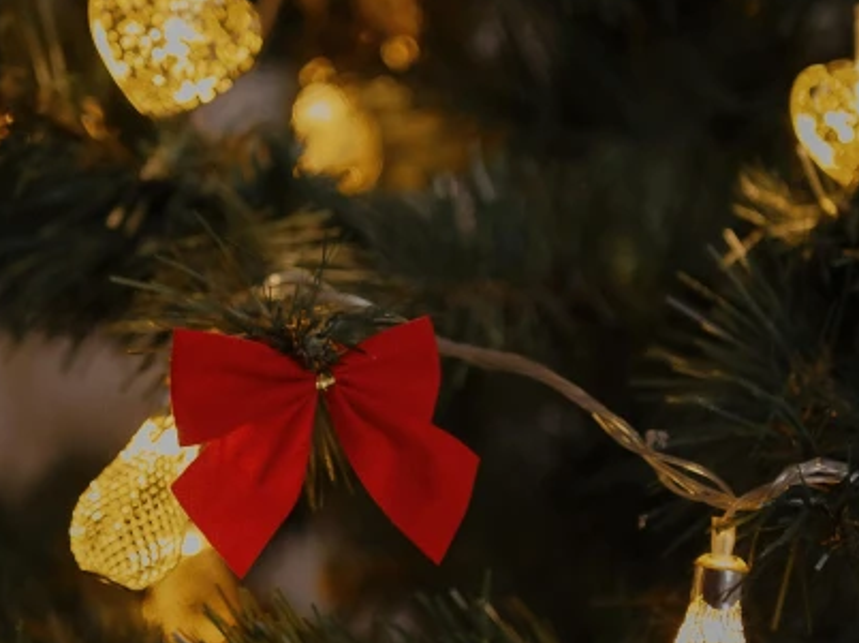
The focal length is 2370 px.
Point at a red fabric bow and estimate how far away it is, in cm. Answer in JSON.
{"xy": [280, 430], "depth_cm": 60.7}
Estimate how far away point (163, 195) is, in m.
0.732
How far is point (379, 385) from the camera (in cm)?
60.6
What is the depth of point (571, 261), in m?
0.780
